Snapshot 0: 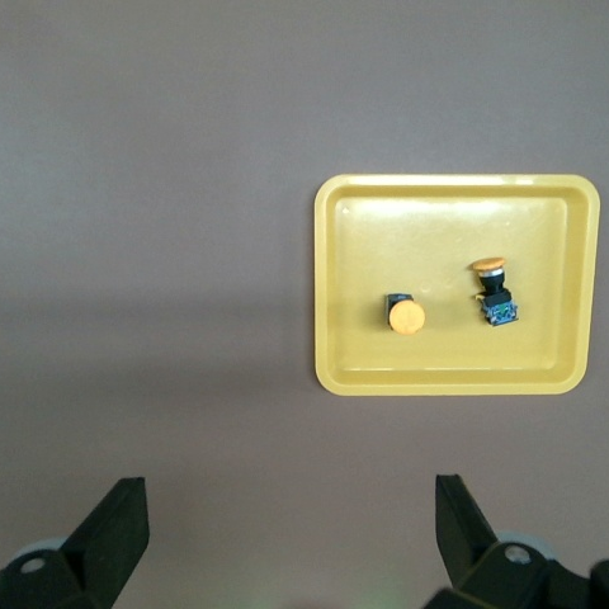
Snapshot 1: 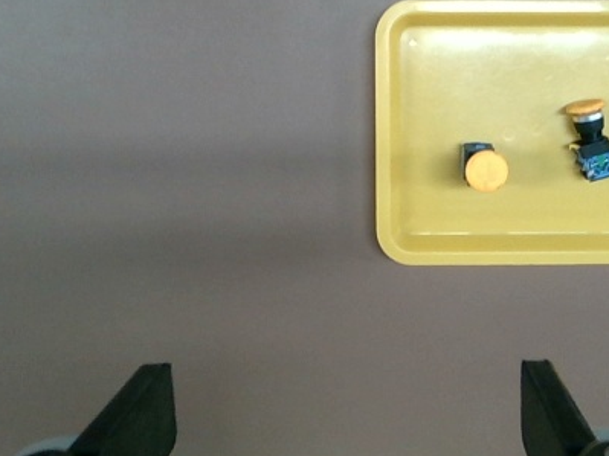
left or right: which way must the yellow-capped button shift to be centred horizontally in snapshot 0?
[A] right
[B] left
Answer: B
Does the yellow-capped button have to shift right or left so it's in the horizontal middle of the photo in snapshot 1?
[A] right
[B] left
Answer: B
